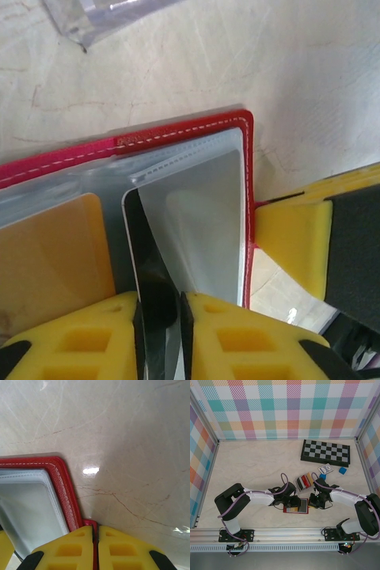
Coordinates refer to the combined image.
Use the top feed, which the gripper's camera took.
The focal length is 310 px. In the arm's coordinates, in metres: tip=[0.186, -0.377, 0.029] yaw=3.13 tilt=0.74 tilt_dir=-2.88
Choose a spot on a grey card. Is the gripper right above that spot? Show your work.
Grey card: at (150, 265)
Spot straight below the gripper: (162, 307)
Gap right in the picture ≈ -0.003 m
Gap up in the picture ≈ 0.014 m
Picture right, in the arm's axes = (cos(yaw), sin(yaw)) = (cos(3.13), sin(3.13)) = (-1.000, 0.012)
Picture up, in the arm's axes = (-sin(yaw), cos(yaw)) = (-0.012, -1.000)
Move = gap right · picture right + gap up · picture up = -0.003 · (-1.000, 0.012) + 0.014 · (-0.012, -1.000) = (0.003, -0.014) m
Target = tip + move = (0.186, -0.377) + (0.003, -0.014) = (0.189, -0.391) m
Length of the move = √(0.003² + (-0.014)²) = 0.014 m
Lined up (within 0.02 m)? 0.014 < 0.02, so yes
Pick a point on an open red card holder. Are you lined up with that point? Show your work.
Open red card holder: at (150, 136)
Spot straight below the gripper: (162, 307)
Gap right in the picture ≈ 0.004 m
Gap up in the picture ≈ 0.050 m
Picture right, in the arm's axes = (cos(yaw), sin(yaw)) = (cos(3.13), sin(3.13)) = (-1.000, 0.012)
Picture up, in the arm's axes = (-sin(yaw), cos(yaw)) = (-0.012, -1.000)
Move = gap right · picture right + gap up · picture up = 0.004 · (-1.000, 0.012) + 0.050 · (-0.012, -1.000) = (-0.005, -0.050) m
Target = tip + move = (0.186, -0.377) + (-0.005, -0.050) = (0.181, -0.427) m
Length of the move = √((-0.005)² + (-0.050)²) = 0.050 m
Lined up (within 0.02 m)? 0.050 ≥ 0.02, so no
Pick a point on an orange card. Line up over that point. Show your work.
Orange card: at (16, 270)
Spot straight below the gripper: (162, 307)
Gap right in the picture ≈ -0.038 m
Gap up in the picture ≈ 0.026 m
Picture right, in the arm's axes = (cos(yaw), sin(yaw)) = (cos(3.13), sin(3.13)) = (-1.000, 0.012)
Picture up, in the arm's axes = (-sin(yaw), cos(yaw)) = (-0.012, -1.000)
Move = gap right · picture right + gap up · picture up = -0.038 · (-1.000, 0.012) + 0.026 · (-0.012, -1.000) = (0.038, -0.026) m
Target = tip + move = (0.186, -0.377) + (0.038, -0.026) = (0.224, -0.403) m
Length of the move = √(0.038² + (-0.026)²) = 0.046 m
Lined up to begin with (within 0.02 m)? 0.046 ≥ 0.02, so no
